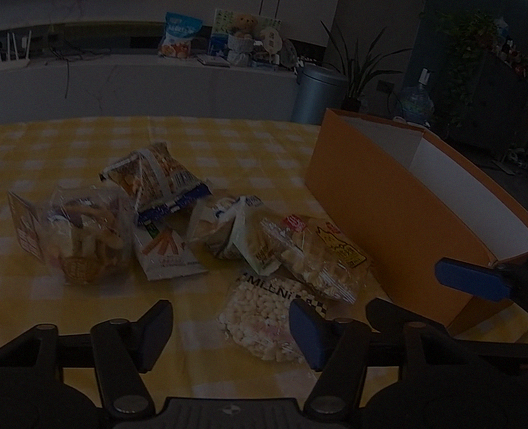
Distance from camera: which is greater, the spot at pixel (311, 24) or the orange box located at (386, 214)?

The spot at pixel (311, 24)

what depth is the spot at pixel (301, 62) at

1.75 metres

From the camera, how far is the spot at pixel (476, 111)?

2.31 metres

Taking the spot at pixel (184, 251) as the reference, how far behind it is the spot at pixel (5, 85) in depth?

0.80 metres

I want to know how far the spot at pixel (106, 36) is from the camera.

1.41 metres

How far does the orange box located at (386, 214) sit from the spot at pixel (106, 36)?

1.69 metres

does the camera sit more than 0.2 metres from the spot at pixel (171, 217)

Yes

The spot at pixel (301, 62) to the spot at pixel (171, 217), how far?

1.68 metres

